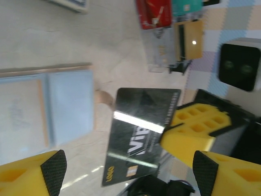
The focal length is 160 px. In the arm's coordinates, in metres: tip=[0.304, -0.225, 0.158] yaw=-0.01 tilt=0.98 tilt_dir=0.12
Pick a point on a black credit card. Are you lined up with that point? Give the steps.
Black credit card: at (143, 135)
Spot straight below the gripper: (22, 109)
Error right in the picture ≈ 0.031 m
Error up in the picture ≈ -0.005 m
Picture right, in the arm's axes = (cos(yaw), sin(yaw)) = (cos(-0.01), sin(-0.01)) = (1.000, -0.010)
Picture up, in the arm's axes = (-sin(yaw), cos(yaw)) = (0.010, 1.000)
Move = error right · picture right + error up · picture up = 0.031 · (1.000, -0.010) + (-0.005) · (0.010, 1.000) = (0.031, -0.005) m
Goal = tip + move = (0.304, -0.225) + (0.031, -0.005) = (0.335, -0.230) m
Distance to move = √(0.031² + (-0.005)²) = 0.031 m
Lined up (within 0.02 m)? 0.031 ≥ 0.02, so no
